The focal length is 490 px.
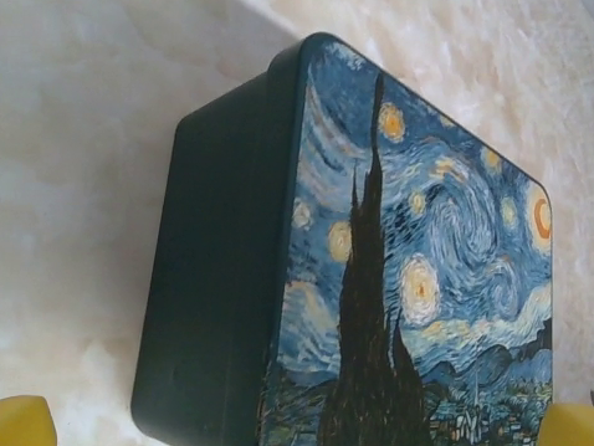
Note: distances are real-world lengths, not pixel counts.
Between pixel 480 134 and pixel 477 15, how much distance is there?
0.099 meters

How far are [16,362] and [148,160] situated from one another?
0.081 metres

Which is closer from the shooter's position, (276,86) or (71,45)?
(276,86)

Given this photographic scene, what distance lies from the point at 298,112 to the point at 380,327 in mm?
66

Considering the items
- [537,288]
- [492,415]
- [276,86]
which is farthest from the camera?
[537,288]

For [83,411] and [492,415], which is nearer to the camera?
[83,411]

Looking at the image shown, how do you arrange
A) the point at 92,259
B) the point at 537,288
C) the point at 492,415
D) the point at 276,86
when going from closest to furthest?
the point at 276,86
the point at 92,259
the point at 492,415
the point at 537,288

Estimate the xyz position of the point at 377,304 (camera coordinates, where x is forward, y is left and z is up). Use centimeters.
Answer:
(14.4, -2.4, -2.4)

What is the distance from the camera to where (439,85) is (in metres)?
0.334

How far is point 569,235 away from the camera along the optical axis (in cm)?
47.3

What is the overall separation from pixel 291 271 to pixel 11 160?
96 millimetres

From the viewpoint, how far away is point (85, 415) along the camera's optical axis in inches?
6.08

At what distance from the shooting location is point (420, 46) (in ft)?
1.060

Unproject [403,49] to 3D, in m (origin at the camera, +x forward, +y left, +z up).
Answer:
(0.309, -0.066, 0.108)

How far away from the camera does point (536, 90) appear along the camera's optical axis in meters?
0.455

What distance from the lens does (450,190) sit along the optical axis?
0.179 meters

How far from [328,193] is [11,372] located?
4.25 inches

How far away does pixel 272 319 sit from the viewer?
4.68 inches

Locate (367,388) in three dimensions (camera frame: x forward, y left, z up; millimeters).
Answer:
(137, -20, -47)

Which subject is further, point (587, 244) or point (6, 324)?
point (587, 244)

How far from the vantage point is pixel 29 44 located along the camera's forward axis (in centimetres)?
15.8

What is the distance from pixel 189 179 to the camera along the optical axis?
17.1 cm

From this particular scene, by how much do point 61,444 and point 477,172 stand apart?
0.177 metres
